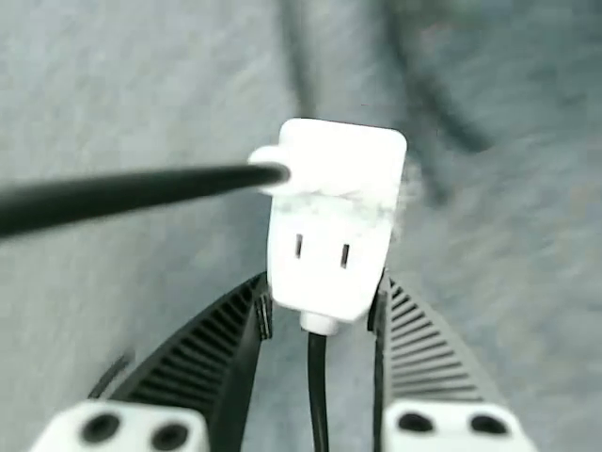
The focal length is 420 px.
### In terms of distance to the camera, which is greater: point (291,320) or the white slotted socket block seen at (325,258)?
point (291,320)

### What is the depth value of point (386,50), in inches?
5.7 in

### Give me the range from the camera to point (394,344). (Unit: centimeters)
9.5 cm

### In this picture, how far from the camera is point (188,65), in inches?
7.0 in

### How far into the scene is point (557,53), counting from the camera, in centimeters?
12.7 cm

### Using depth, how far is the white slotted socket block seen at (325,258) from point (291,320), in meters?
0.064 m

